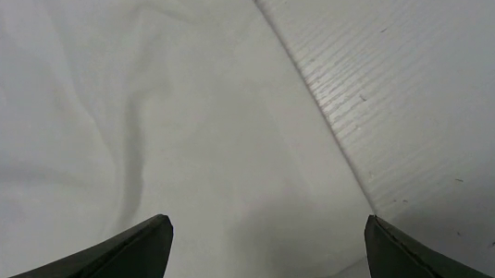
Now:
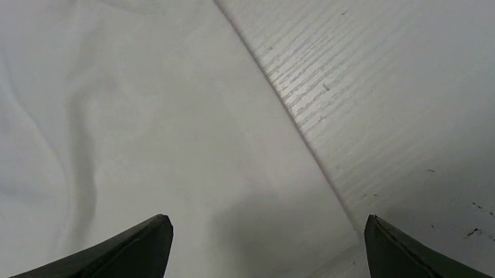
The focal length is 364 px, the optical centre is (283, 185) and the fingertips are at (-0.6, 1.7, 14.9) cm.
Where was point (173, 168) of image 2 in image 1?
[215, 167]
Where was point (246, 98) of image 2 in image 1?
[287, 105]
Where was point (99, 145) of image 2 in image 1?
[149, 143]
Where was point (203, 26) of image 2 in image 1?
[252, 37]
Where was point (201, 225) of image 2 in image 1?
[237, 222]
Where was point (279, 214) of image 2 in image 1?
[311, 214]
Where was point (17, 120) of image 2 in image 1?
[77, 117]
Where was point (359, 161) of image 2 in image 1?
[390, 168]
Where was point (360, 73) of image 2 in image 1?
[395, 86]
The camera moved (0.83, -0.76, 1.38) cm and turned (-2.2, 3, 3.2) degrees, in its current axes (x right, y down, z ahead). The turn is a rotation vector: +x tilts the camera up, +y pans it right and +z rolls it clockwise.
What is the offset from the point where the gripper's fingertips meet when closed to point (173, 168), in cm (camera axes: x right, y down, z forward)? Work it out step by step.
Same point in image 1: (215, 167)
Lens distortion: small
Without the rotation = (215, 167) rotated by (2.2, -3, -3.2) degrees = (194, 157)
Parallax in x = 194 - 173 = 21 px
Pixels from centre = 194 - 283 = -89 px
Depth = (focal length * move right - pixels from centre * move ahead) / parallax = (364 * 0.83 - (-89) * 1.38) / 21 = (302.12 - (-122.82)) / 21 = 424.94 / 21 = 20.2 cm
Right of the camera = (x - centre x) * depth / focal length = (173 - 283) * 20.2 / 364 = -6.1 cm
Down from the camera = (y - centre y) * depth / focal length = (168 - 185) * 20.2 / 364 = -0.9 cm
From the fingertips = (right, down, depth) - fingertips = (-6.1, -0.9, 20.2) - (-0.6, 1.7, 14.9) = (-5.5, -2.6, 5.3) cm
Would closing now pinch that exact spot? no
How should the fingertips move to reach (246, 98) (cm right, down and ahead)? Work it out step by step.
Same point in image 1: (287, 105)
Lens distortion: small
Without the rotation = (287, 105) rotated by (2.2, -3, -3.2) degrees = (263, 91)
Parallax in x = 263 - 246 = 17 px
Pixels from centre = 263 - 283 = -20 px
Depth = (focal length * move right - pixels from centre * move ahead) / parallax = (364 * 0.83 - (-20) * 1.38) / 17 = (302.12 - (-27.6)) / 17 = 329.72 / 17 = 19.4 cm
Right of the camera = (x - centre x) * depth / focal length = (246 - 283) * 19.4 / 364 = -2.0 cm
Down from the camera = (y - centre y) * depth / focal length = (98 - 185) * 19.4 / 364 = -4.6 cm
From the fingertips = (right, down, depth) - fingertips = (-2.0, -4.6, 19.4) - (-0.6, 1.7, 14.9) = (-1.4, -6.3, 4.5) cm
Would closing now pinch that exact spot? no
